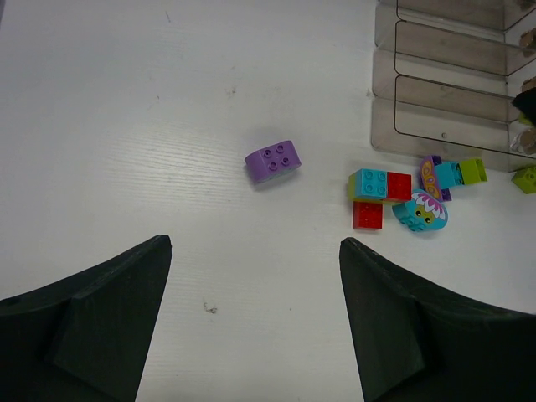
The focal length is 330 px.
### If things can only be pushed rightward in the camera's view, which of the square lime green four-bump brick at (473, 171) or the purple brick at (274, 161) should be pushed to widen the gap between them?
the square lime green four-bump brick

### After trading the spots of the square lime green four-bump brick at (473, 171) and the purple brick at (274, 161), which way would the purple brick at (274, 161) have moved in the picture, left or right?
right

